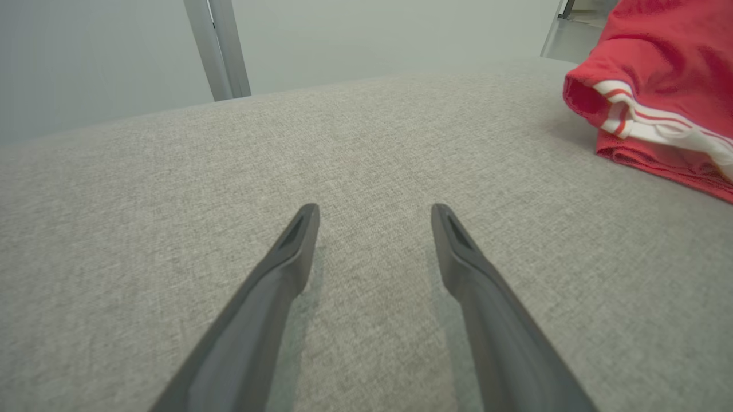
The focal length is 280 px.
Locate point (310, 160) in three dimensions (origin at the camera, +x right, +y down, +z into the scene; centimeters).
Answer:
(-3.4, -2.0, 16.4)

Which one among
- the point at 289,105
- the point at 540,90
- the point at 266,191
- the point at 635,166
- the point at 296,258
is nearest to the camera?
the point at 296,258

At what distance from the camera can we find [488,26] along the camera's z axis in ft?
2.52

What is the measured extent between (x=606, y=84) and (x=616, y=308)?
5.34 inches

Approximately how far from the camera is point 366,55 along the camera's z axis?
2.125 ft

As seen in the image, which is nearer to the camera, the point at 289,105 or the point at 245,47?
the point at 289,105

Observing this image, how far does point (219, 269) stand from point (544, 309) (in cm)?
12.3

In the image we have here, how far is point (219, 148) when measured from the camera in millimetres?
174

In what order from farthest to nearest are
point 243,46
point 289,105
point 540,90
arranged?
point 243,46
point 540,90
point 289,105

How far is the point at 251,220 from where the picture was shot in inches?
4.97

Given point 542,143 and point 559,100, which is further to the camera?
point 559,100

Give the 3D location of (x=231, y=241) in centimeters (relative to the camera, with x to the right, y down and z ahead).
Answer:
(-5.8, 2.0, 11.7)

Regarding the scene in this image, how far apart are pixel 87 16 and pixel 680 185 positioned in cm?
68.7

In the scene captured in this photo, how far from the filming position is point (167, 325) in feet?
0.29

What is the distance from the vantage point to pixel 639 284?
112mm

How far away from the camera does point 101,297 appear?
0.10 m

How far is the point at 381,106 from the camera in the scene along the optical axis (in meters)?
0.23

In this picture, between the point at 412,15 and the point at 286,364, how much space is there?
29.18 inches

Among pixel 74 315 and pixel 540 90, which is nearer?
pixel 74 315

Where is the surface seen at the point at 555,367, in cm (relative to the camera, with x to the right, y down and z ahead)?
(3.7, 3.4, 5.3)

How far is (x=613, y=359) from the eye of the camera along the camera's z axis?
0.294 feet

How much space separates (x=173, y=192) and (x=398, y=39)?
2.176 ft

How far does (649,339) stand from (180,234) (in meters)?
0.19
